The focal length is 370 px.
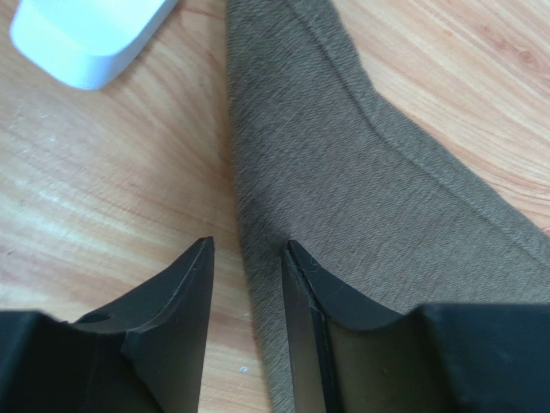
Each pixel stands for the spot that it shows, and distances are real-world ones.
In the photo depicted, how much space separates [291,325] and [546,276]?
0.577ft

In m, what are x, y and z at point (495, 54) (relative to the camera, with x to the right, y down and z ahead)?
(0.104, -0.072, 0.181)

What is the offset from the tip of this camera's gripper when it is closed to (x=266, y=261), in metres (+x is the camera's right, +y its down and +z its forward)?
(0.008, 0.007, 0.011)

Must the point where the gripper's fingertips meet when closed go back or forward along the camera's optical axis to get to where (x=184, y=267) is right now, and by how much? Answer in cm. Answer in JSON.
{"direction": "back", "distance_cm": 4.1}

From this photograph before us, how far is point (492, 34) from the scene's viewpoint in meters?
0.178

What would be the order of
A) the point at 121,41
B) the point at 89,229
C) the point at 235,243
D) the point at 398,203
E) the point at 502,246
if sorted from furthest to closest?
the point at 502,246
the point at 398,203
the point at 235,243
the point at 89,229
the point at 121,41

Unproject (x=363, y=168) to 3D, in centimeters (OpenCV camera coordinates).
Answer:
(3.9, -1.7, 16.6)

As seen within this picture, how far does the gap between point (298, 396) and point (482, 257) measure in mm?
142

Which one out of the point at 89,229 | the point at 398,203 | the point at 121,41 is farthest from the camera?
the point at 398,203

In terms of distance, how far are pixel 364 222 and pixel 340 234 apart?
0.013m

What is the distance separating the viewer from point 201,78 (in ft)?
0.455

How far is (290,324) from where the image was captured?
0.123 meters

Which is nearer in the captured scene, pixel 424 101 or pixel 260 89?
pixel 260 89

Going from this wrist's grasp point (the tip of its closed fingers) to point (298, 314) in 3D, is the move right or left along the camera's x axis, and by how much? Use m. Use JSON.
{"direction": "right", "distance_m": 0.018}

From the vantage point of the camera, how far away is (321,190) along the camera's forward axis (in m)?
0.162

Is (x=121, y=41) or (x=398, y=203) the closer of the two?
(x=121, y=41)

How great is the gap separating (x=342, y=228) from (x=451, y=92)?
82 mm

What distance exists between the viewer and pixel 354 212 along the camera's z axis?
0.556 feet

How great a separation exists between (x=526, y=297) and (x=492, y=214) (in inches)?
2.41

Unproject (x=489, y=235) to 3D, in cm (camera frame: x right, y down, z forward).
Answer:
(11.1, 1.5, 19.9)

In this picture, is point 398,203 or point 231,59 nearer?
point 231,59

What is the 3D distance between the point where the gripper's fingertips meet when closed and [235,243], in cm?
0.8

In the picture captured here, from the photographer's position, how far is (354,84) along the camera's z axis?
156 mm

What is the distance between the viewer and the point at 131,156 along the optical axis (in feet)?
0.444

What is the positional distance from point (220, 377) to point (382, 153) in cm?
12.4

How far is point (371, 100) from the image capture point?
16.0 centimetres

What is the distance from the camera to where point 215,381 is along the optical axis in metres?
0.165
